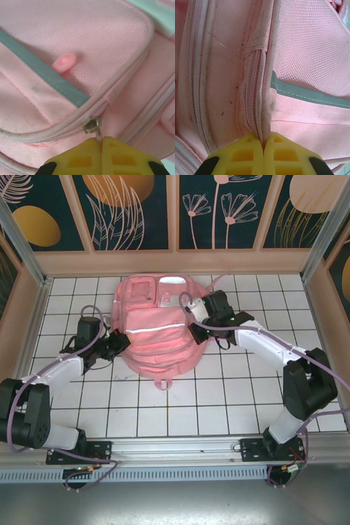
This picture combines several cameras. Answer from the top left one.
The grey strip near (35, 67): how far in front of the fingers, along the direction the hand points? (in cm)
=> 5.8 cm.
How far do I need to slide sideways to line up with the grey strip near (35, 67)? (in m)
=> Left 0.058 m.
